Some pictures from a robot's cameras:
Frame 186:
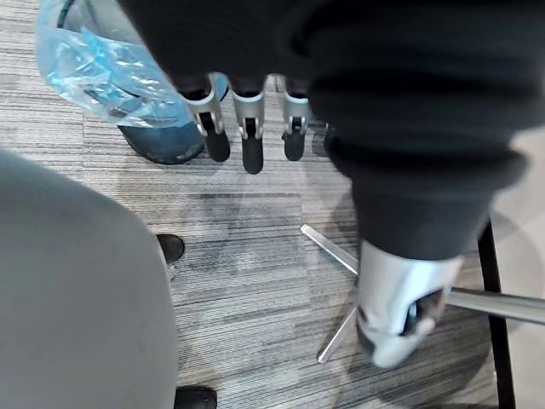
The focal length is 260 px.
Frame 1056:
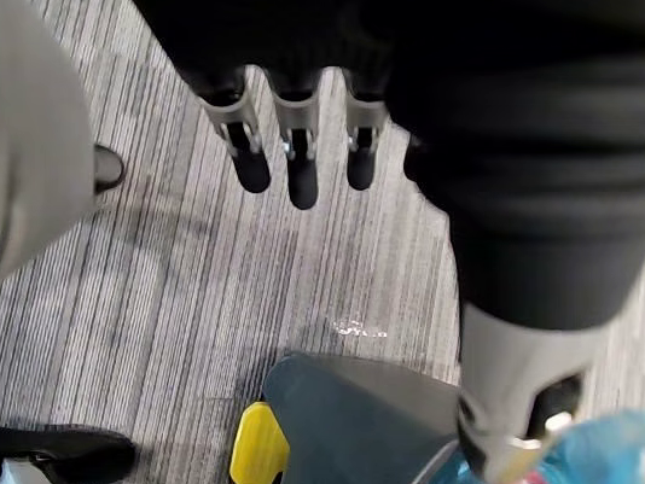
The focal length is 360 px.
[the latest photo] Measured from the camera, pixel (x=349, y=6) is 83 millimeters away.
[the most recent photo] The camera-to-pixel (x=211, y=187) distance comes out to 546 millimeters.
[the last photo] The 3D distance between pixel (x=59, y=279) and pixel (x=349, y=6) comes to 527 millimeters.
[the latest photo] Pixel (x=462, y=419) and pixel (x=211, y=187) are 509 millimeters apart.
